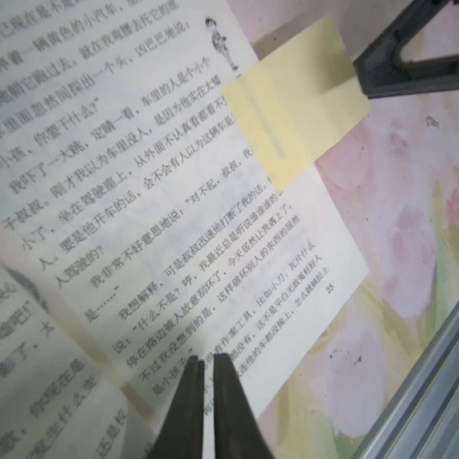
Is the yellow sticky note slimmer than 4.4 inches?
A. Yes
B. No
A. Yes
Locate the yellow sticky note first; is the book on its left or right side in the image?
A. left
B. right
A. left
On screen, relative to the book, is the yellow sticky note up or down?
A. up
B. down
A. up
